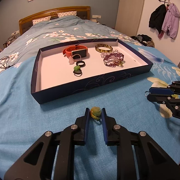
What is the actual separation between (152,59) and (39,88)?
15.93 inches

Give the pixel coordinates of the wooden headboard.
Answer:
(52, 13)

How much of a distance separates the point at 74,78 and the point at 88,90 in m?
0.040

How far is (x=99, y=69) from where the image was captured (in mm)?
197

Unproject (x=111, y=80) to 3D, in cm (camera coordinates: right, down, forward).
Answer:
(4.3, -1.9, 16.5)

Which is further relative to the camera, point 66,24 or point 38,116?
point 66,24

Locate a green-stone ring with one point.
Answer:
(77,70)

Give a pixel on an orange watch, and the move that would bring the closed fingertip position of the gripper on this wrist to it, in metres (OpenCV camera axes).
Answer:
(75, 52), offset (-0.046, -0.132, 0.075)

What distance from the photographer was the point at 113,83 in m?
0.172

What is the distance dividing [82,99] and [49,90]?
2.24 inches

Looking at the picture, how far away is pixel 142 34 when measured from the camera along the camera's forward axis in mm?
1214

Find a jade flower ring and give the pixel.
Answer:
[95,111]

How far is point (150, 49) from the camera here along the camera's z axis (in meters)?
0.366

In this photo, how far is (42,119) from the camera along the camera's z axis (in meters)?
0.116

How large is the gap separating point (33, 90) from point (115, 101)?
0.142m

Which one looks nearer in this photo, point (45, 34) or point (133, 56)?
point (133, 56)

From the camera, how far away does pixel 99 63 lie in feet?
0.698

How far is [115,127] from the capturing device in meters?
0.077

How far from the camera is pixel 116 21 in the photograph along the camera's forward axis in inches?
72.92

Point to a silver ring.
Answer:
(146,93)

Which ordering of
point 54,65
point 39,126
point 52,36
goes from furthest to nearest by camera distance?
1. point 52,36
2. point 54,65
3. point 39,126

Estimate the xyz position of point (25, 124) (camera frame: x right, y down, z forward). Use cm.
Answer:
(-11.0, 5.8, 10.5)

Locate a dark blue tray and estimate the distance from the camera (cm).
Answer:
(94,83), 14.9 cm
